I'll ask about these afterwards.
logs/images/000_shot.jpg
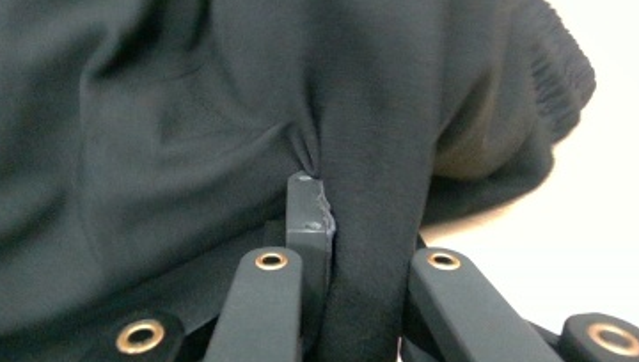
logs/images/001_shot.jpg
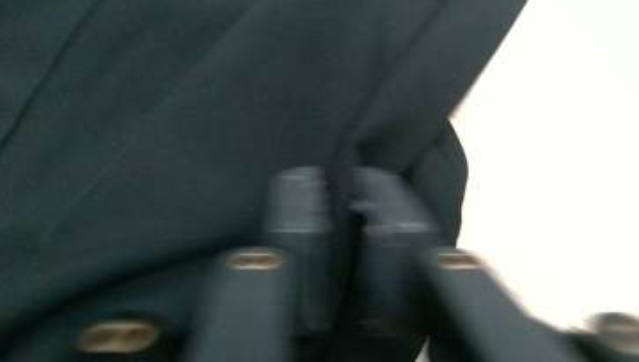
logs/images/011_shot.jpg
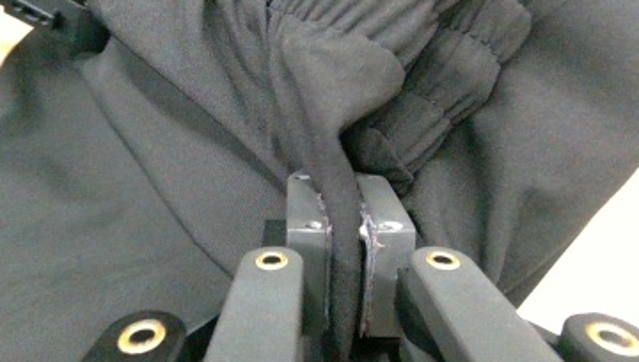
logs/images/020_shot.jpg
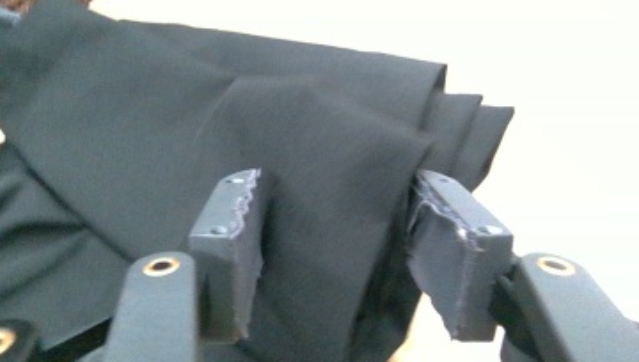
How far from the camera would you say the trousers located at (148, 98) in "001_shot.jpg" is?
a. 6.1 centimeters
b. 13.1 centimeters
b.

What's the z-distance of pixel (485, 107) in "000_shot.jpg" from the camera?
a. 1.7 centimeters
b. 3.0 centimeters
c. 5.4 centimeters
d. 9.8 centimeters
d.

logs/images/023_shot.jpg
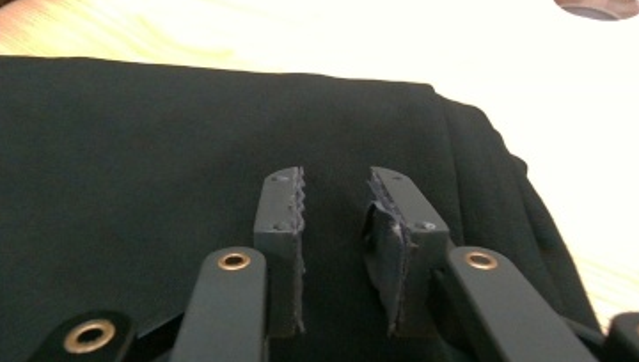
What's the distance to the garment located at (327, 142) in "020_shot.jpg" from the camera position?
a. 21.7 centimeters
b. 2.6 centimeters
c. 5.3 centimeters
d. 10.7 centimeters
d.

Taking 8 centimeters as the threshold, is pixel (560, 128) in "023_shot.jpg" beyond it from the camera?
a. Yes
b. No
a.

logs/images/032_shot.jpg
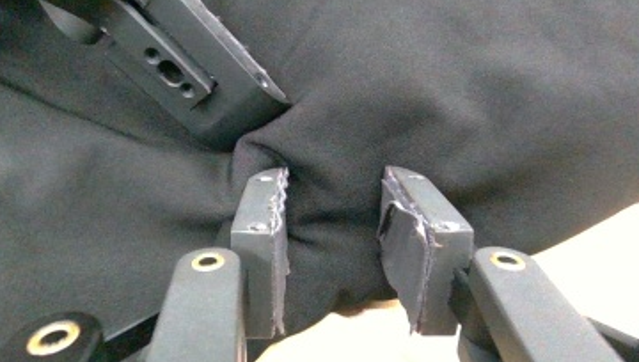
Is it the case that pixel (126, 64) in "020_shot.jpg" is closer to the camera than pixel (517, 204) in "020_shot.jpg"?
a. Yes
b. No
b.

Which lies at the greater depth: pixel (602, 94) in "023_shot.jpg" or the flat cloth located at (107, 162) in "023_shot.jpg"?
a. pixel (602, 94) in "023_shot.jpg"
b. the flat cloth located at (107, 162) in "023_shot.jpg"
a.

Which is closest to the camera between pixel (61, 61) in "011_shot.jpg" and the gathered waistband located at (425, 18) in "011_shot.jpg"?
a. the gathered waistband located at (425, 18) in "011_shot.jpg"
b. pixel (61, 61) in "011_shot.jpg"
a.

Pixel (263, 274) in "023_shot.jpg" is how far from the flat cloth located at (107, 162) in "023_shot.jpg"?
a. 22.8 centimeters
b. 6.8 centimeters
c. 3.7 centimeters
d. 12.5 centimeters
d.

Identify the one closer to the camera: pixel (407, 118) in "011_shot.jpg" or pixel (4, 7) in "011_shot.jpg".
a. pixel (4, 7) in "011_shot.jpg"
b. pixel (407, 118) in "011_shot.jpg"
b.

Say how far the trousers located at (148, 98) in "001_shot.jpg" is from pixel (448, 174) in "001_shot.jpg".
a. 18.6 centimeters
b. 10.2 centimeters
b.

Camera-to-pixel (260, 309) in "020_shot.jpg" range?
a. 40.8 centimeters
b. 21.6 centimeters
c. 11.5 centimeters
c.

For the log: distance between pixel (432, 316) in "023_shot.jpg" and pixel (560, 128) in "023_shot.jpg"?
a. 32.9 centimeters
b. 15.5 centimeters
b.

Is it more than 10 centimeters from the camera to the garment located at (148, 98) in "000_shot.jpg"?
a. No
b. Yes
b.

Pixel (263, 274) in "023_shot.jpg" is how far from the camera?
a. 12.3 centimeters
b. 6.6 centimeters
b.

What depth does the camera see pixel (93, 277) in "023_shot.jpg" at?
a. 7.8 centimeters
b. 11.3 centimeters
b.

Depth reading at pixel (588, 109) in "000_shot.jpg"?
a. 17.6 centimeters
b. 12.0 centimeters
a.

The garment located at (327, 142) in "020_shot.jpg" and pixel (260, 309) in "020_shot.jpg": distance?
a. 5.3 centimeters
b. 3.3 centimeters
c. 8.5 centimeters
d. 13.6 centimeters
a.

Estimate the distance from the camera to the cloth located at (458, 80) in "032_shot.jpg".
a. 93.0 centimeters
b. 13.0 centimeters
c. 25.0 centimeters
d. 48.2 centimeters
b.

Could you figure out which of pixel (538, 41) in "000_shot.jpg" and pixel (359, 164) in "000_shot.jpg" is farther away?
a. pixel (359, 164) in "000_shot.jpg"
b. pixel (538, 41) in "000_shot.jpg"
b.

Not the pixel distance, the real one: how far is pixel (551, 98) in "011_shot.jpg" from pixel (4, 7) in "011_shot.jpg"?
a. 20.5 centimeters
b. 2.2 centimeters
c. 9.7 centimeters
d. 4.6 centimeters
a.

